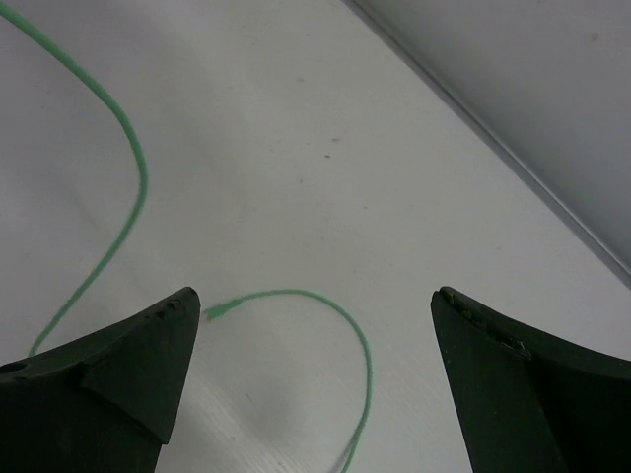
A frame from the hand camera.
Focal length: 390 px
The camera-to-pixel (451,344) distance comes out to 13.0 centimeters.
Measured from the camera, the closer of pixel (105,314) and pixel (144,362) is pixel (144,362).
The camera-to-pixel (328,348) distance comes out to 32.9 centimeters.
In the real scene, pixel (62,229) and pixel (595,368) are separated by 34.8 centimeters, point to point.
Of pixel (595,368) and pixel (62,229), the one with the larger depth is pixel (62,229).
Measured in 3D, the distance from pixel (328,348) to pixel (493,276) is 20.4 centimeters.
